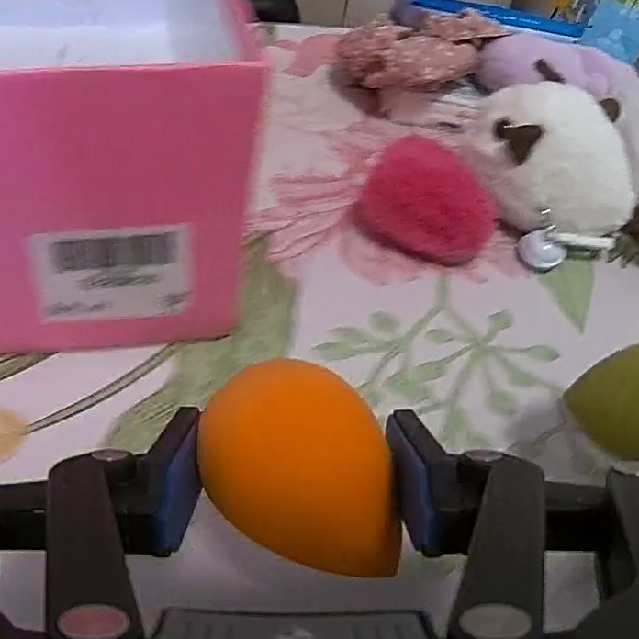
Edge to edge, how wide is the pink pom-pom near x=425, y=208? No need to be exact. Say it as you would aloud.
six centimetres

Estimate depth: the pink pom-pom near x=425, y=208. No need to be exact. Say it as you would aloud.
twenty-eight centimetres

Need depth of the orange sponge near x=297, y=479 from the camera. No need to be exact. Say it as you would aloud.
thirteen centimetres

What is the distance between the pink pom-pom near x=425, y=208 and the orange sponge near x=297, y=479, measured point to point? No need to be exact. Say it as you would aloud.
seventeen centimetres

